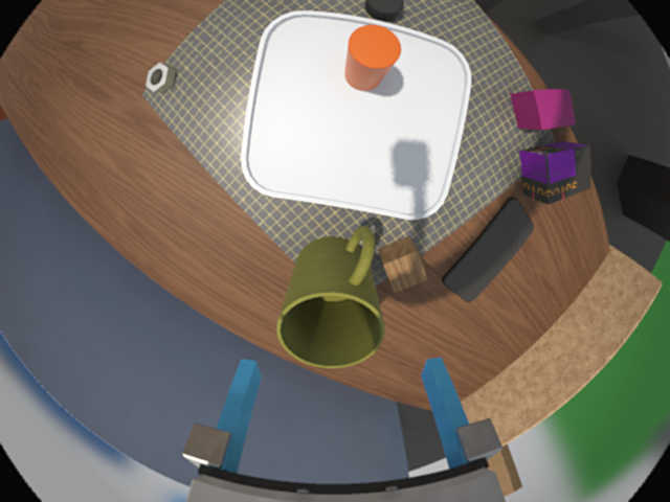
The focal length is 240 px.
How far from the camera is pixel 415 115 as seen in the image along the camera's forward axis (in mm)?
208

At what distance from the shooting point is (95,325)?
0.28m

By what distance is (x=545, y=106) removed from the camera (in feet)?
0.50

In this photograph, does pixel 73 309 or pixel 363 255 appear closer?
pixel 363 255

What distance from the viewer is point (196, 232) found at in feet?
0.88

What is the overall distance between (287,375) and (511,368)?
0.53 m

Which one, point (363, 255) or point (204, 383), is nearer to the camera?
point (363, 255)

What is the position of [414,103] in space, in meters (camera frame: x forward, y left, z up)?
(0.202, -0.080, 0.150)

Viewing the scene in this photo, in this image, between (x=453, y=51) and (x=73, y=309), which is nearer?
(x=453, y=51)

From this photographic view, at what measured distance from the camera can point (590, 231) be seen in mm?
260

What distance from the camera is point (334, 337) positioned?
24.6cm

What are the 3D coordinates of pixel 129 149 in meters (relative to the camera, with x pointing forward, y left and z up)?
(0.215, 0.273, 0.136)

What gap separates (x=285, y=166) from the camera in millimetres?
233

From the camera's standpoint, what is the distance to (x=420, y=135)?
0.22 m

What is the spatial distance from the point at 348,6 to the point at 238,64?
132 mm

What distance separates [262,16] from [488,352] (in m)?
0.62

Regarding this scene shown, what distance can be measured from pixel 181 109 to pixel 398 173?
257mm

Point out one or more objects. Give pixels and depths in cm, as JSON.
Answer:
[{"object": "box", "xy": [556, 170], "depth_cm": 17.9}, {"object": "nut", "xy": [156, 75], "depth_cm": 17.2}, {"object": "mug", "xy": [333, 318], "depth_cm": 27.4}, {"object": "cube", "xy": [402, 264], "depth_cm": 24.1}, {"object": "phone", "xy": [490, 251], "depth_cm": 26.9}, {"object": "tray", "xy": [352, 128], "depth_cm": 21.6}]
